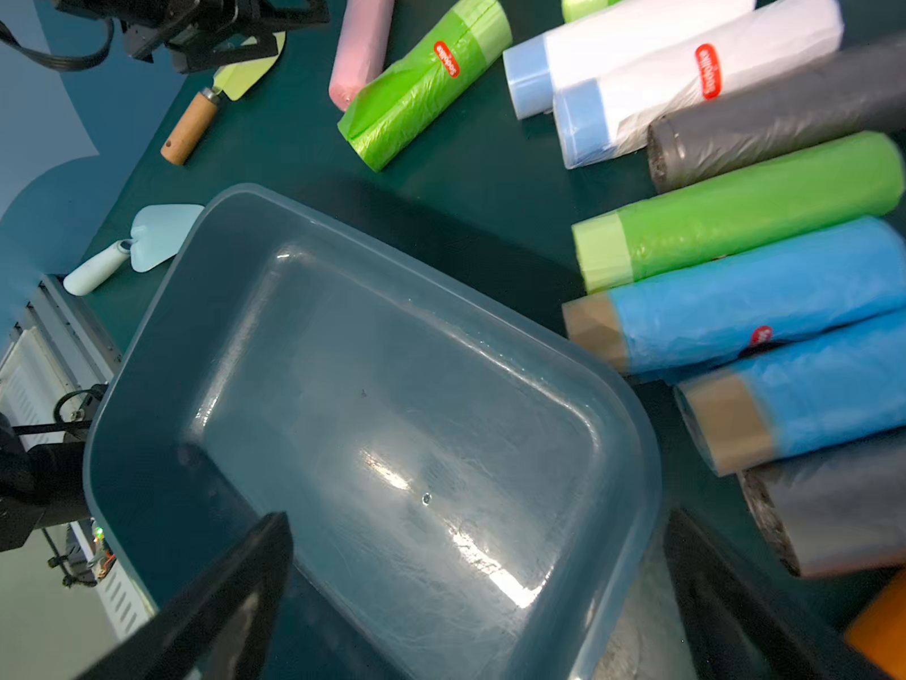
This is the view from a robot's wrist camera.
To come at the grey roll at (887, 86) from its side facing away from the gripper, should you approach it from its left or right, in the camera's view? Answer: Right
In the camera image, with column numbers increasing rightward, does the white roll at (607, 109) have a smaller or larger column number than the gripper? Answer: Larger
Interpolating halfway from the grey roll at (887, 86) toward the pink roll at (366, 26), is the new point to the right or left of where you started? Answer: Left
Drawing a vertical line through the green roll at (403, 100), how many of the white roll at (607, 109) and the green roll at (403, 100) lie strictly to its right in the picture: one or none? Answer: One
